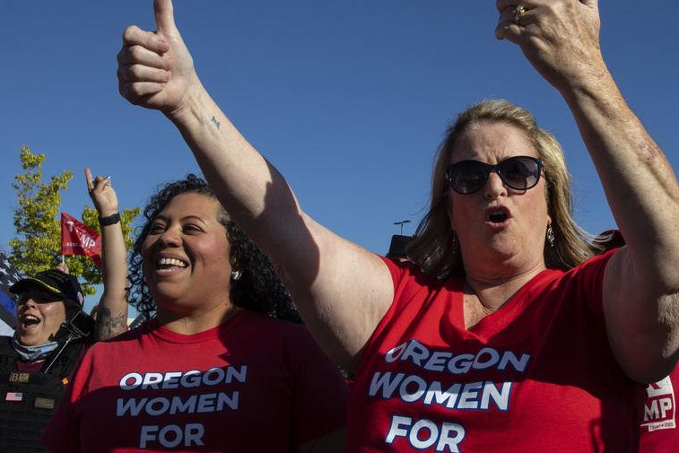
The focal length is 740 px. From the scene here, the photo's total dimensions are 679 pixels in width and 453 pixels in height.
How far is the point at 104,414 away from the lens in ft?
7.75

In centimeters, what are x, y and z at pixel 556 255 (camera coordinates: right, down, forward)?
(62, 8, 207)

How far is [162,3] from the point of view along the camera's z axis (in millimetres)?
1671

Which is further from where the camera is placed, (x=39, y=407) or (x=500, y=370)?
(x=39, y=407)

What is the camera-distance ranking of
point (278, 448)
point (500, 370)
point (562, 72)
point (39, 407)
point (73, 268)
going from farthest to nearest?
point (73, 268) > point (39, 407) > point (278, 448) > point (500, 370) > point (562, 72)

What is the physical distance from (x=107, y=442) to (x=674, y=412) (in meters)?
1.90

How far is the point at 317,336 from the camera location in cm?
183

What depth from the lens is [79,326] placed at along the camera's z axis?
3.94 m

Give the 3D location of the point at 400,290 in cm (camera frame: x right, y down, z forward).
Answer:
(16, 17, 194)

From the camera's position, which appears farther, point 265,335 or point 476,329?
point 265,335

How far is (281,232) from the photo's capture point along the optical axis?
1.69 meters

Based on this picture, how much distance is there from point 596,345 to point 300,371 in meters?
1.09

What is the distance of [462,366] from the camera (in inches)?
63.9

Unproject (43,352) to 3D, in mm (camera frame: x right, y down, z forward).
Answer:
(-1432, 613, 3811)

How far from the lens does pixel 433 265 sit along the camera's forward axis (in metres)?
2.11

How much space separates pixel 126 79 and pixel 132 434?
120cm

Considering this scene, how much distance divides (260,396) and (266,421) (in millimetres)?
78

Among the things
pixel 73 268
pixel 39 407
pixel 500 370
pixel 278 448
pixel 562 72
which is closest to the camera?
pixel 562 72

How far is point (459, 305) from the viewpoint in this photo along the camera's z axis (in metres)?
1.84

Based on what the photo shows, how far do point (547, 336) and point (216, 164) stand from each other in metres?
0.81

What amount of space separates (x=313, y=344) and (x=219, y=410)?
374mm

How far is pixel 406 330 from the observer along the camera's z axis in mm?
1790

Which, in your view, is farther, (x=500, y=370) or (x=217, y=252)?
(x=217, y=252)
